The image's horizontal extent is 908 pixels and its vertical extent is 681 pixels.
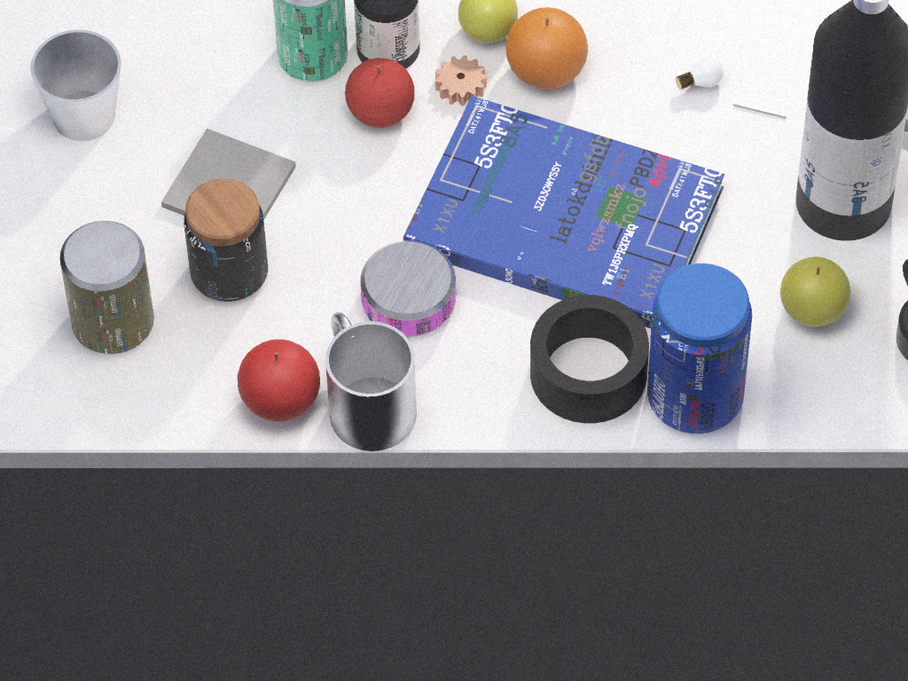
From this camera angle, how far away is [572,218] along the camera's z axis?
3318 mm

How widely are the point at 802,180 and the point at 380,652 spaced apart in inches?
34.56

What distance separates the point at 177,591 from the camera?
13.011 ft

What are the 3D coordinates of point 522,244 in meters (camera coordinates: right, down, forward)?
(0.062, -0.087, 3.303)

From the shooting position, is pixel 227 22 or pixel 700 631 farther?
pixel 700 631

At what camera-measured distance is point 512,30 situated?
339.1 centimetres

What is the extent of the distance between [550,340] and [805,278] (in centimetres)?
23.1

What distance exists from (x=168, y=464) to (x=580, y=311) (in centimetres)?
38.6

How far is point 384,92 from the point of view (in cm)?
335.6

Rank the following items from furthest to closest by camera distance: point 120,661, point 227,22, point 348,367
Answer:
point 120,661, point 227,22, point 348,367

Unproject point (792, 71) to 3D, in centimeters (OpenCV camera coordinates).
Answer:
(31.6, -25.1, 343.1)

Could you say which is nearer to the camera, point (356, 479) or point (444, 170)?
point (444, 170)

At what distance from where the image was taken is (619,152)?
3.357 meters

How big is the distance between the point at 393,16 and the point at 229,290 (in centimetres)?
30.4

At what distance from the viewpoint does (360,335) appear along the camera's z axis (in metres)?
3.189

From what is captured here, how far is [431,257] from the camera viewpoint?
328.0 cm

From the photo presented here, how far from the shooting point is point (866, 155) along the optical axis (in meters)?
3.217
